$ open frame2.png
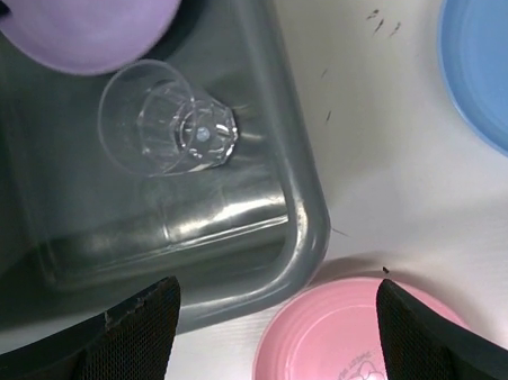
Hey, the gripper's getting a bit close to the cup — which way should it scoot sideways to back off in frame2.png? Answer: right
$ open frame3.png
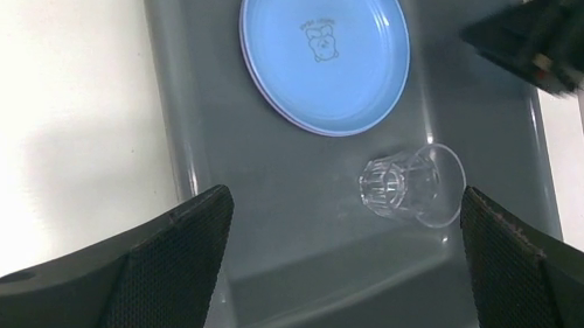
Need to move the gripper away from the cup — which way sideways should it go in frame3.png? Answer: left
